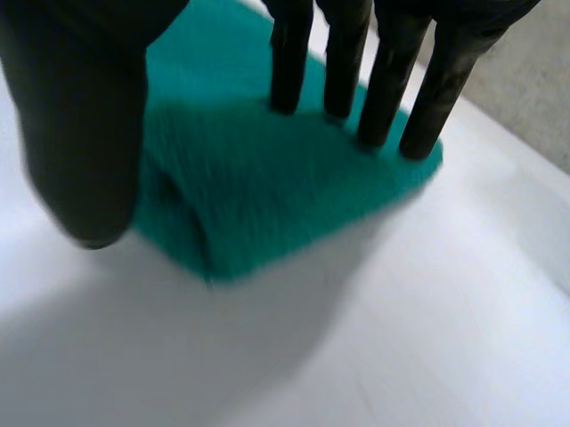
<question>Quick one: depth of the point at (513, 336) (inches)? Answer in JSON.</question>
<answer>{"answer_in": 7.1}</answer>
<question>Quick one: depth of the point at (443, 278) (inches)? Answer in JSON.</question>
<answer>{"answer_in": 7.3}</answer>
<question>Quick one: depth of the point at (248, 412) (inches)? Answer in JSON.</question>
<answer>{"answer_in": 4.1}</answer>
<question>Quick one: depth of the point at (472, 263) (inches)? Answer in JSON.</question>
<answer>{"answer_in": 8.2}</answer>
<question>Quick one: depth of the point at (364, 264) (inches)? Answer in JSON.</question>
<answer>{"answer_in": 6.5}</answer>
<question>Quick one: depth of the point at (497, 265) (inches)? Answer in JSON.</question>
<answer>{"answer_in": 8.7}</answer>
